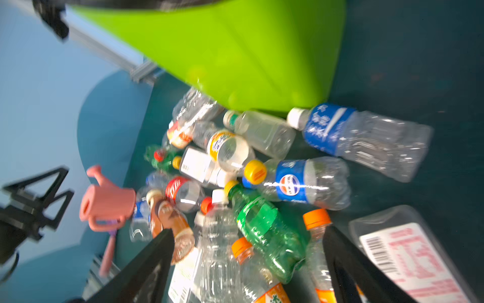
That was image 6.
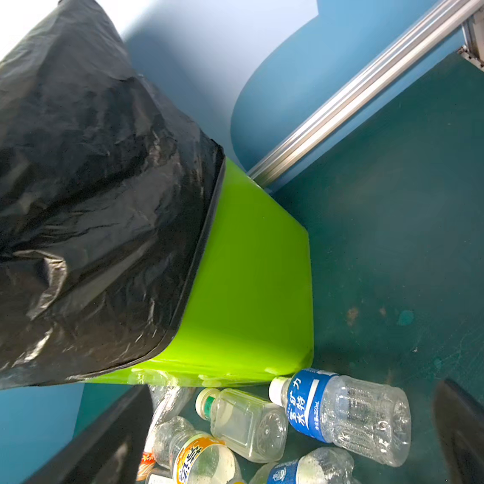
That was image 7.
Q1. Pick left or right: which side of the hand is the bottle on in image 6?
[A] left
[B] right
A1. B

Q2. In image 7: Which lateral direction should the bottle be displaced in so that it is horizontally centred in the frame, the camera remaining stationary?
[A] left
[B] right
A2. A

